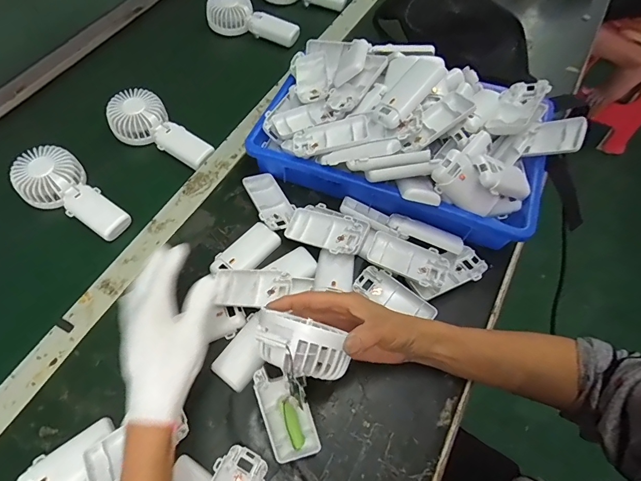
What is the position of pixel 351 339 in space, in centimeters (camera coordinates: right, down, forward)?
(2.4, 8.1, 31.3)

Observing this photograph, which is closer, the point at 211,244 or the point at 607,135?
the point at 211,244

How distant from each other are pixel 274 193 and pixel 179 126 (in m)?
0.20

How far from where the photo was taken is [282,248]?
0.50m

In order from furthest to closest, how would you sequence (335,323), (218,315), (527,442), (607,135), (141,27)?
1. (607,135)
2. (527,442)
3. (141,27)
4. (218,315)
5. (335,323)

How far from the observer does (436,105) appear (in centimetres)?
48.6

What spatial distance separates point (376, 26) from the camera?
671 mm

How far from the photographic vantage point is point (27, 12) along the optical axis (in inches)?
33.00

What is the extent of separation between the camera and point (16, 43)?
831 millimetres

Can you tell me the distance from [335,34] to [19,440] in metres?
0.79

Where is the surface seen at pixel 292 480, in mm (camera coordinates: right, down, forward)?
(-28, 233, 366)

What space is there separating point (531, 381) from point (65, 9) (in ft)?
4.00

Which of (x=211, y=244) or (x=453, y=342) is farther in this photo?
(x=211, y=244)

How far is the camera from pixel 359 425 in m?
0.40

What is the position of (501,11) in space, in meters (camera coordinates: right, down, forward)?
(0.278, -0.357, 0.611)

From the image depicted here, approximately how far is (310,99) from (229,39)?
0.35 m

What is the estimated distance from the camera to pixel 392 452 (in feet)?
1.27

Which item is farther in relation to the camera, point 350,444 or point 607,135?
point 607,135

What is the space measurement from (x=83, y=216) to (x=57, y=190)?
55 mm

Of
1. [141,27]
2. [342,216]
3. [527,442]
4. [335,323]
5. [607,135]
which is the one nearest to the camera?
[335,323]

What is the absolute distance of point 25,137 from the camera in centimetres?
63.7

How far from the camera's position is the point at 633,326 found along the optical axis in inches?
54.82

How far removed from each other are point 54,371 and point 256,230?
0.922 feet
